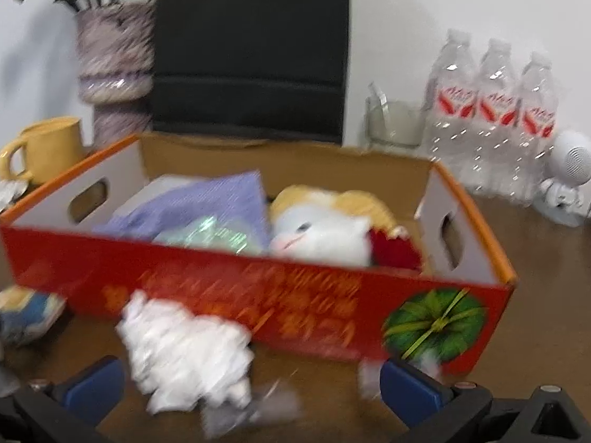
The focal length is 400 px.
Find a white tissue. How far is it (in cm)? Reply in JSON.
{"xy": [187, 359], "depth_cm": 19.5}
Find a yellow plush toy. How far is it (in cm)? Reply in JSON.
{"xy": [357, 204], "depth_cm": 29.5}
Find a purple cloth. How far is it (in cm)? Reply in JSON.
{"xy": [236, 197], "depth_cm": 30.9}
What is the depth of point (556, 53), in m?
0.376
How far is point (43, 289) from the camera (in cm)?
25.1
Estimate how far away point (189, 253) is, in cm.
20.3
